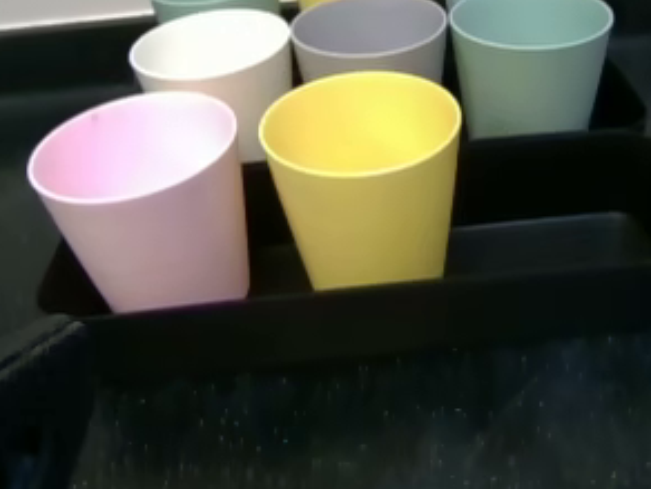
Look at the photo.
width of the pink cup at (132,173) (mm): 66
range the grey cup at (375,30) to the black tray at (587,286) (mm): 173
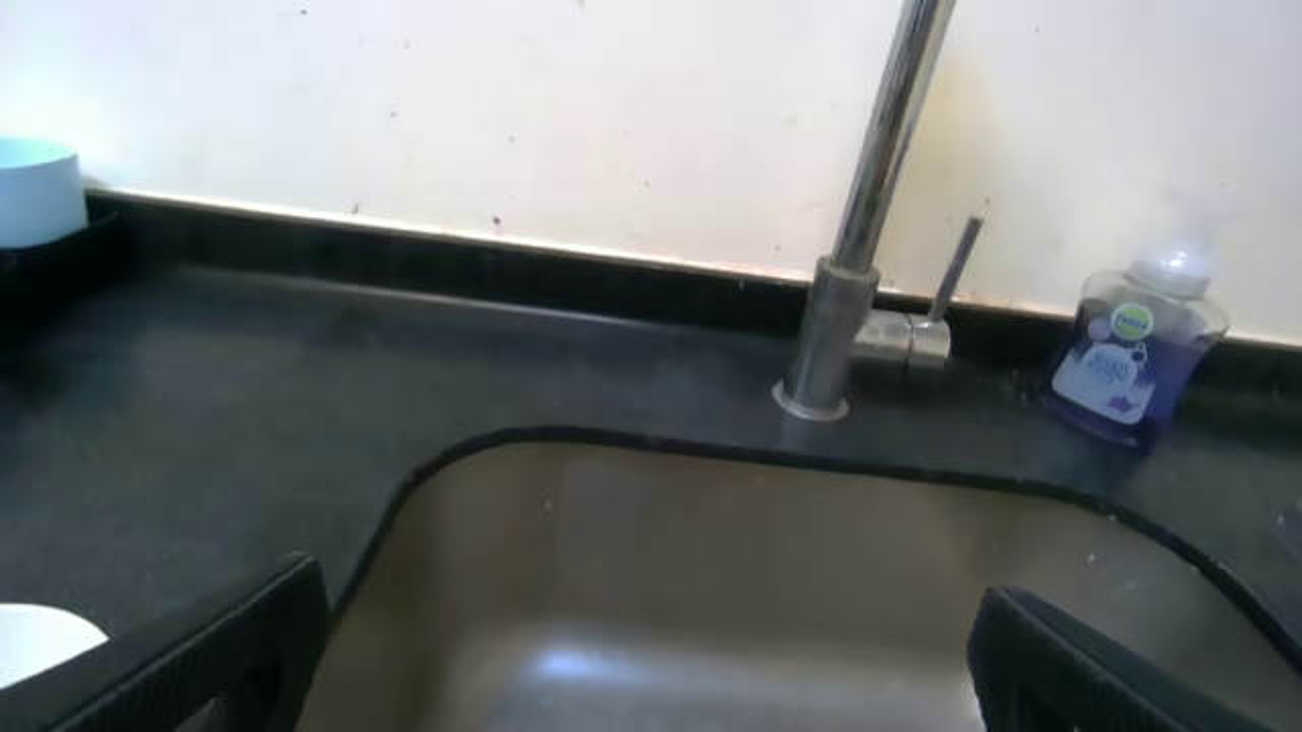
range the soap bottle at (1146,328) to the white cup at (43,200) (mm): 665
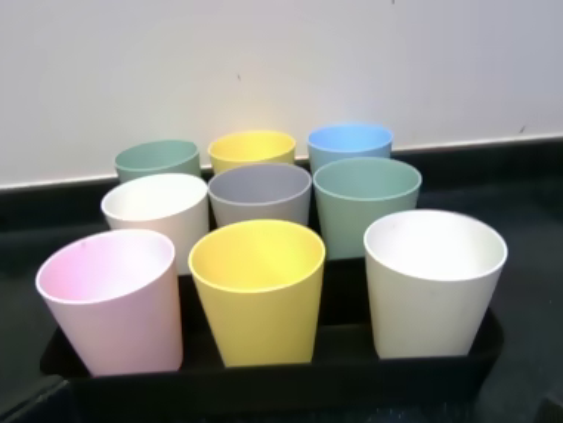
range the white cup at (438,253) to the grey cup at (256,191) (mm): 147
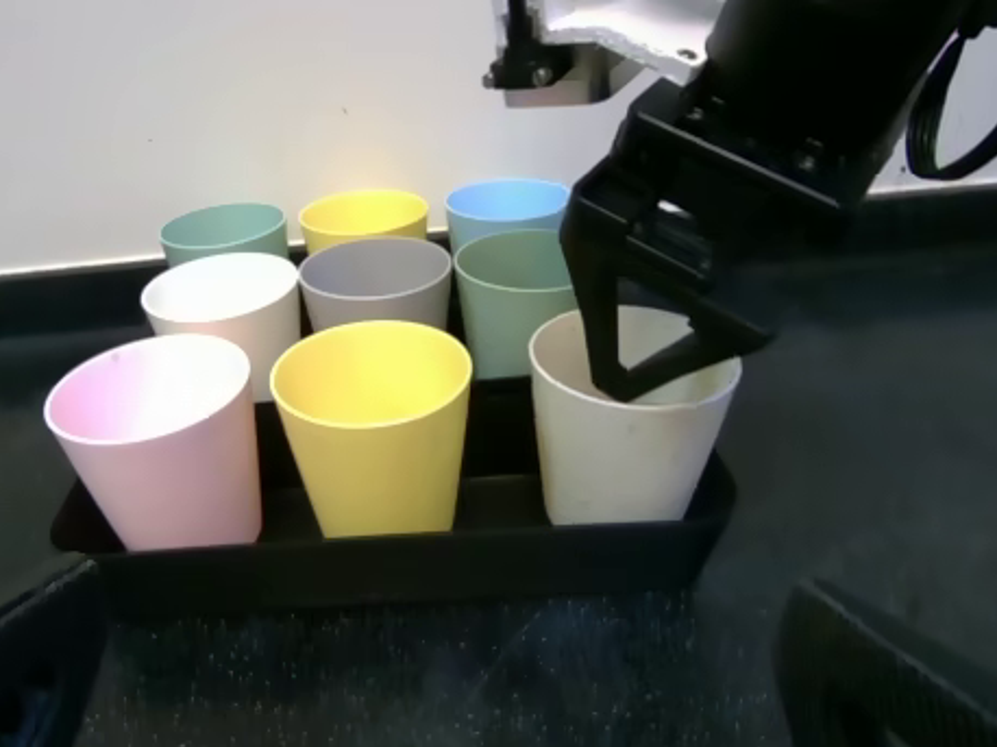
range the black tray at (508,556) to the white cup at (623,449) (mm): 62
